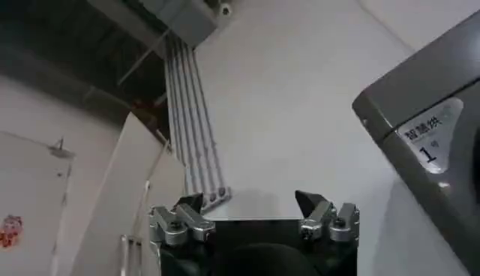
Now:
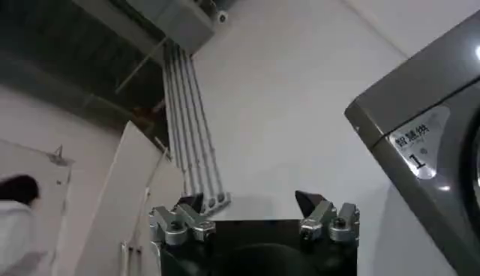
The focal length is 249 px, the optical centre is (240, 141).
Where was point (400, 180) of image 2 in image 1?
[409, 174]
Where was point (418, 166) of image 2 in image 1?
[429, 160]
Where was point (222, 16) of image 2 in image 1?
[225, 9]
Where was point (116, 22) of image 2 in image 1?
[118, 14]
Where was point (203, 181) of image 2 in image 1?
[204, 175]
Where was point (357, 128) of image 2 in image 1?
[364, 121]
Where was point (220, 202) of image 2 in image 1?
[221, 197]
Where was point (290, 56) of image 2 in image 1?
[294, 50]
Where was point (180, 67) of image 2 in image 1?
[182, 61]
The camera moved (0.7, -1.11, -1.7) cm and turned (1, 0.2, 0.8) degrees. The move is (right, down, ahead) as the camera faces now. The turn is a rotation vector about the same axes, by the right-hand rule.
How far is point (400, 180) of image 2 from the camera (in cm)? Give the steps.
Same point in image 1: (409, 174)
Lens distortion: small
With the camera's turn undone = (409, 174) rotated by (-1, -0.2, -0.8) degrees = (409, 176)
Disparity in x = 409 - 400 = 9 px, too small to triangulate
Depth: about 53.3 cm
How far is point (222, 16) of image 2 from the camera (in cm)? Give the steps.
Same point in image 1: (225, 9)
Lens distortion: small
With the camera's turn undone = (225, 9) rotated by (-1, -0.2, -0.8) degrees = (222, 15)
Disparity in y = 15 - 16 = -1 px, too small to triangulate
Depth: about 289.4 cm
